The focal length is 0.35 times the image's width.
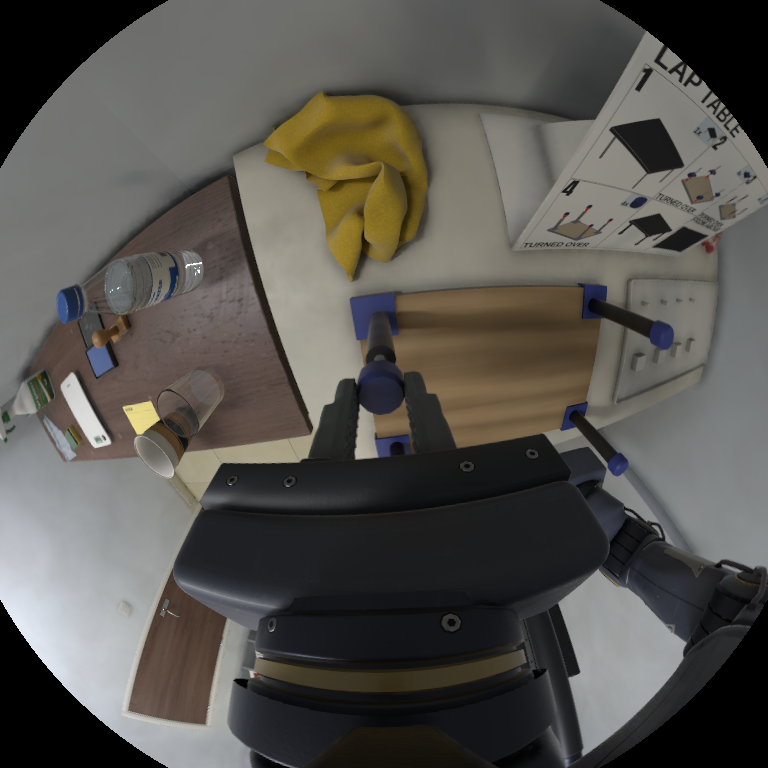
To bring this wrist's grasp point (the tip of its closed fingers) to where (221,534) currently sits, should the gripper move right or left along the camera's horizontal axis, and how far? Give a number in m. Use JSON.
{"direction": "left", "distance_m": 0.040}

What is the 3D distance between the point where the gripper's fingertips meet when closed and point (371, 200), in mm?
183

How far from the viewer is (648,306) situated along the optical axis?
27.7 centimetres

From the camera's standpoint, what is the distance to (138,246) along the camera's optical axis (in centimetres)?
25.5

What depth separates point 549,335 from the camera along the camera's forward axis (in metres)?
0.31

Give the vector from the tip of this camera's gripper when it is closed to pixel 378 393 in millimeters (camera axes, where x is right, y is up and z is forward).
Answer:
(-1, -2, -11)

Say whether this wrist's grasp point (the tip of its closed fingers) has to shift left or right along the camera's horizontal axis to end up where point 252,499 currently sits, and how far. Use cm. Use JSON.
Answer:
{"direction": "left", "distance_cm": 3.5}

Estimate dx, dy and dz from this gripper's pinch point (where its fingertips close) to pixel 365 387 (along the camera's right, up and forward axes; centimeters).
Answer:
(-0.9, 0.1, -1.3)

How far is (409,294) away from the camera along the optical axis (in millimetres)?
288

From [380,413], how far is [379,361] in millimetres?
32

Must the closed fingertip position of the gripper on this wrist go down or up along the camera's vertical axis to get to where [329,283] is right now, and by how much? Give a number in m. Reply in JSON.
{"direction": "up", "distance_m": 0.122}

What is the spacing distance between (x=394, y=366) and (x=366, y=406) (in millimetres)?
30

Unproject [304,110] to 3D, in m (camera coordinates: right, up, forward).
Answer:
(-0.082, 0.281, 0.159)

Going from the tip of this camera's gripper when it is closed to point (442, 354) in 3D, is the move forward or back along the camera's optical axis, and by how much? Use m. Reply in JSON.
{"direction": "forward", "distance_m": 0.158}

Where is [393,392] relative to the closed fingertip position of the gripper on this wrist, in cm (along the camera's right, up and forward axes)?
(0.7, -0.2, -1.1)

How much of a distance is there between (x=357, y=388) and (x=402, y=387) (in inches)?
1.03

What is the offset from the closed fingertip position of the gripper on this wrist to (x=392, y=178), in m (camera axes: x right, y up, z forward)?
(0.010, 0.200, 0.037)

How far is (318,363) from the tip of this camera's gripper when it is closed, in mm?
198

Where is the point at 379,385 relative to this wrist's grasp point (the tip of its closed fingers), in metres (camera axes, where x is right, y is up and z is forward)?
(-0.001, 0.002, -0.013)

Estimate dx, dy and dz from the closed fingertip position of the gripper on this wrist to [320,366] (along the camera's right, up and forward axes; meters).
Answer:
(-0.082, 0.026, 0.179)
